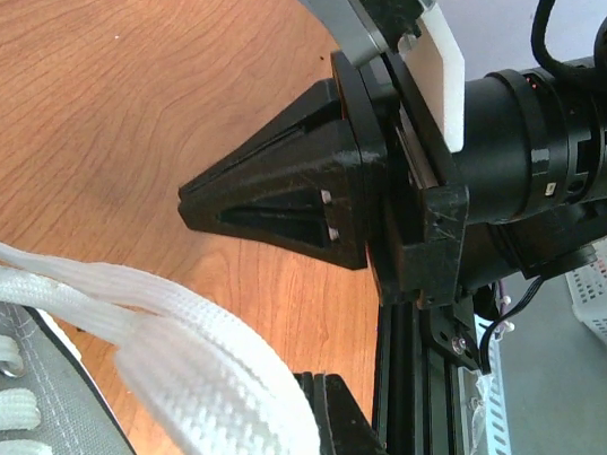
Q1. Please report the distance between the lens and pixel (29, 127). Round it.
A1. 22 centimetres

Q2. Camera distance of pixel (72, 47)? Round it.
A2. 26 centimetres

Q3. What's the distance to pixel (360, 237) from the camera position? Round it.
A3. 17 centimetres

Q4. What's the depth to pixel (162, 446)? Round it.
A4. 19 centimetres

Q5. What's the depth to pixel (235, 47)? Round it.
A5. 38 centimetres

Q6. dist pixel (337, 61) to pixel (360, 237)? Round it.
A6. 7 centimetres

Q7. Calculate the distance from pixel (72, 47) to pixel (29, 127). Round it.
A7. 7 centimetres

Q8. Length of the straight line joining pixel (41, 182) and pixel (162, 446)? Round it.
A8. 13 centimetres

